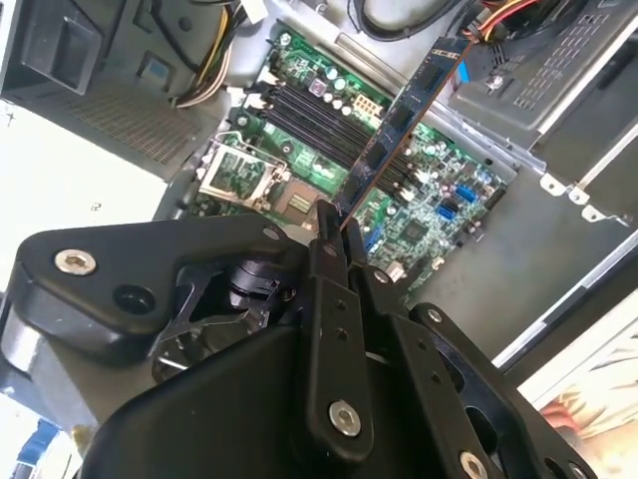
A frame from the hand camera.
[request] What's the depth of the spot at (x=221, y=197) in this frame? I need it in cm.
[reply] I'd say 34.1cm.
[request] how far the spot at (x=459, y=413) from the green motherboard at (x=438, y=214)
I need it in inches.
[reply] 12.6in
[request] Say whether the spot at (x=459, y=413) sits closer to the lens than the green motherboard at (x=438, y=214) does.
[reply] yes
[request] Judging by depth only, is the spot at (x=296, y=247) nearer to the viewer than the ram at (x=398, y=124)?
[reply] yes
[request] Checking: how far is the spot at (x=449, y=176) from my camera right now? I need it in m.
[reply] Estimated at 0.358m.
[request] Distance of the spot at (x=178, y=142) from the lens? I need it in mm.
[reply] I'd say 256mm.
